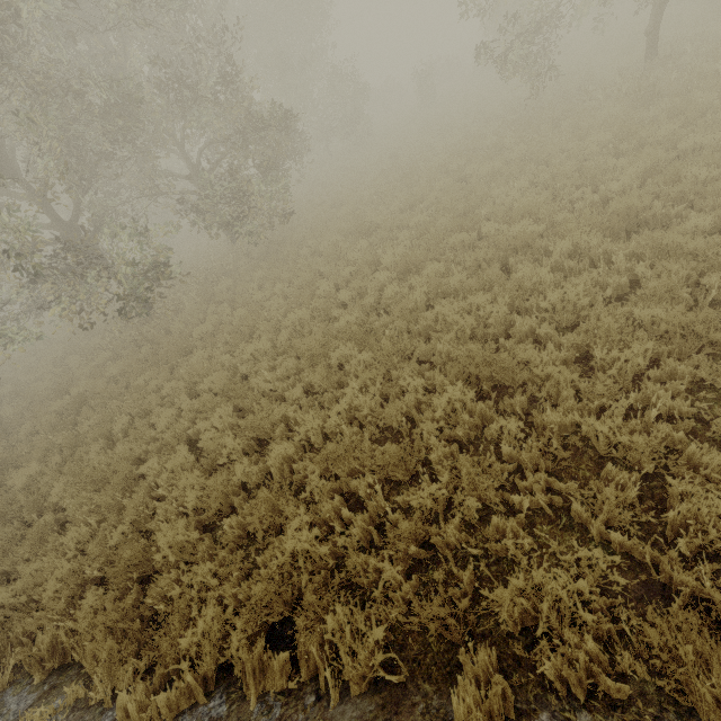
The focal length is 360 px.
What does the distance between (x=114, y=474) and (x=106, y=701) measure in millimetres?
4042

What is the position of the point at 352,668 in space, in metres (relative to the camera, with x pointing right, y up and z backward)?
(-0.08, -2.88, -3.37)

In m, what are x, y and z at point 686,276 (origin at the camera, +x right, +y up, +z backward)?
(4.79, 1.23, -5.29)

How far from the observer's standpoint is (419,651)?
3.45 meters

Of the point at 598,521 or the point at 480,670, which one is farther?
the point at 598,521

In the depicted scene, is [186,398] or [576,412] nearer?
[576,412]

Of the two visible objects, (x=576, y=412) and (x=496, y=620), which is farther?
(x=576, y=412)

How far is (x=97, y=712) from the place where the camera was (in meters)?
3.88

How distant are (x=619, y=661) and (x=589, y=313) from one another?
431cm

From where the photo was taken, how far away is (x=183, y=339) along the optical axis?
38.5ft

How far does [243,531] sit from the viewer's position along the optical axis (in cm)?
529

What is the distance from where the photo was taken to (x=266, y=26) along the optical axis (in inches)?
920

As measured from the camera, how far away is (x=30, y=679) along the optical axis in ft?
15.5

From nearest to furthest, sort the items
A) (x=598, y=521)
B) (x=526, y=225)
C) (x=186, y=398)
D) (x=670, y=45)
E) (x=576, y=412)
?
1. (x=598, y=521)
2. (x=576, y=412)
3. (x=526, y=225)
4. (x=186, y=398)
5. (x=670, y=45)

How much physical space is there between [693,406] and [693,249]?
2.85 meters

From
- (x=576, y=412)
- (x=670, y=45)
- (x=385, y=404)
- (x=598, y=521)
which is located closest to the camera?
(x=598, y=521)

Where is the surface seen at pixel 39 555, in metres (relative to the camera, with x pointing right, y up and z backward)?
(-5.99, -3.66, -6.74)

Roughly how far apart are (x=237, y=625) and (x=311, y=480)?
1976 millimetres

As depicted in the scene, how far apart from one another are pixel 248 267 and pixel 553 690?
1411 cm

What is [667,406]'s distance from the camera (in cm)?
400

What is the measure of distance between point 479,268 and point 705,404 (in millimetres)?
4641

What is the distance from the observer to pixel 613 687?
2.63 meters

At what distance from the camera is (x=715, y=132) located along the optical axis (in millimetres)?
7773
